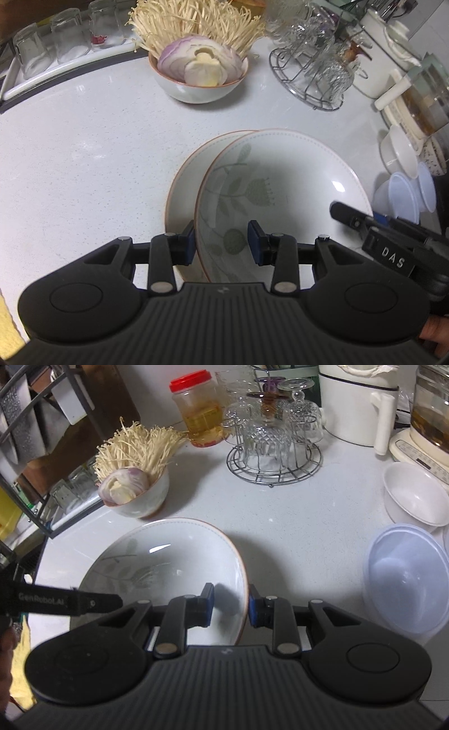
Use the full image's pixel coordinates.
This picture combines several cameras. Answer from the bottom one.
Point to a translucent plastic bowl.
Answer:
[404,578]

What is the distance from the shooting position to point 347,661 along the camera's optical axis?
4.5cm

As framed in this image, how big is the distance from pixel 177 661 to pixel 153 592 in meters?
0.16

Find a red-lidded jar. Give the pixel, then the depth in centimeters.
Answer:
(199, 410), 37.6 centimeters

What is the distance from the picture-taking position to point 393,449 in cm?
25.2

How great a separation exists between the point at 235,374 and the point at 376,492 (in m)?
0.36

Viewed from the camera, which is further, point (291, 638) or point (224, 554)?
point (224, 554)

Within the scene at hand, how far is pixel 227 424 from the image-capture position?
1.028ft

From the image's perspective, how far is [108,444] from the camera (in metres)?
0.29

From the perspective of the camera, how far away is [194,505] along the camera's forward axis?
1.042 feet

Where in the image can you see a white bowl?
[415,494]

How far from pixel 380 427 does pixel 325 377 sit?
0.450ft

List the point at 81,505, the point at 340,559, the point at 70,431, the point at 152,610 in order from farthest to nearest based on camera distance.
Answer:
the point at 81,505 > the point at 70,431 > the point at 340,559 > the point at 152,610

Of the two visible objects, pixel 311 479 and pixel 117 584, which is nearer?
pixel 117 584

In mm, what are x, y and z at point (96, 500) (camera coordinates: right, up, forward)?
(-291, 85, 390)

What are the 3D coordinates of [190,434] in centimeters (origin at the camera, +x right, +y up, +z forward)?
(-8.2, 23.4, 42.0)

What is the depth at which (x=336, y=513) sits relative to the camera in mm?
245

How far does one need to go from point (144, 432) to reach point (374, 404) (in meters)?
0.40

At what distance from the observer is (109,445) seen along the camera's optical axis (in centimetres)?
29.0

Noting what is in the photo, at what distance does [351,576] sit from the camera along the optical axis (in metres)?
0.19
